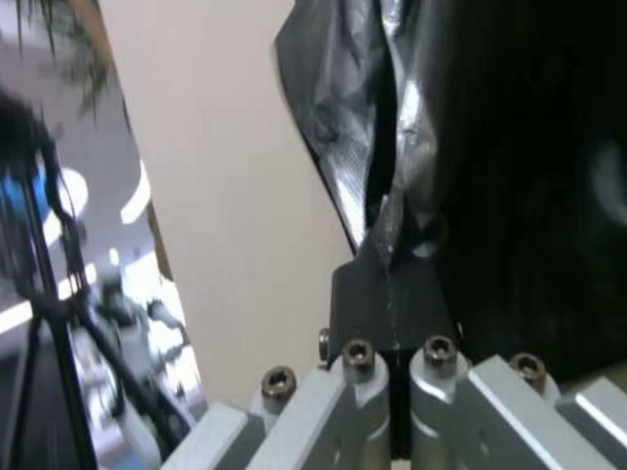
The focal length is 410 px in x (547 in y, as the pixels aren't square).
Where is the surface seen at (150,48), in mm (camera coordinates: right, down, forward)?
(-263, -228, 681)

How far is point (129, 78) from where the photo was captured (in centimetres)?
73.0

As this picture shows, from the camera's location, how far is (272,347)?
22.45 inches

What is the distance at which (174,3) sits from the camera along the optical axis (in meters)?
0.63

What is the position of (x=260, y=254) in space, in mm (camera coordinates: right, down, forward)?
(-69, 19, 560)

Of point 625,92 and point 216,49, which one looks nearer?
point 625,92

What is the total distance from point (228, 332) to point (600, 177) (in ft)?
1.70

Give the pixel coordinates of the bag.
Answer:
(384, 159)

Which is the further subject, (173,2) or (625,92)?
(173,2)

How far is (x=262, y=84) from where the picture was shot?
513 millimetres

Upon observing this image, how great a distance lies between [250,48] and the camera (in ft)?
1.71

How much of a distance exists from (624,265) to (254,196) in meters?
0.42

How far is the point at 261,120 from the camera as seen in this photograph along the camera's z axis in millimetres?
523

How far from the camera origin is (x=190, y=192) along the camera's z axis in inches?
25.59

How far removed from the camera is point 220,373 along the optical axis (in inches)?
26.02

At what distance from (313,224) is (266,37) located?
7.11 inches

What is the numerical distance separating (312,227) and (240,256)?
143 millimetres
